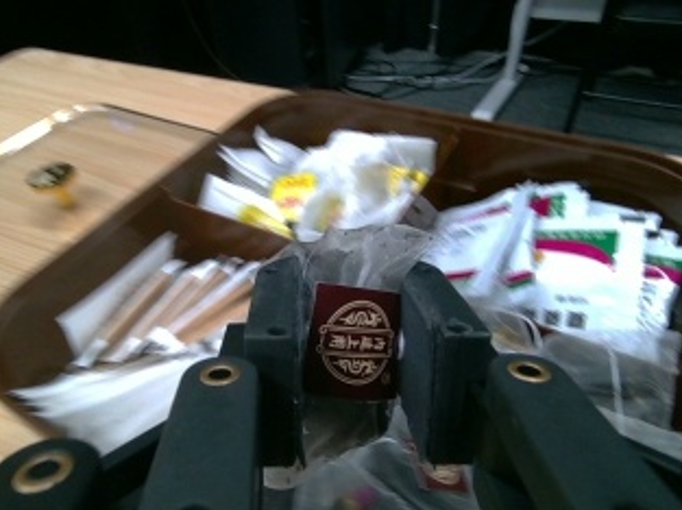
How wide is the dark red tag @ x=351, y=351, so I know how far to open the claw?
Answer: 16 mm
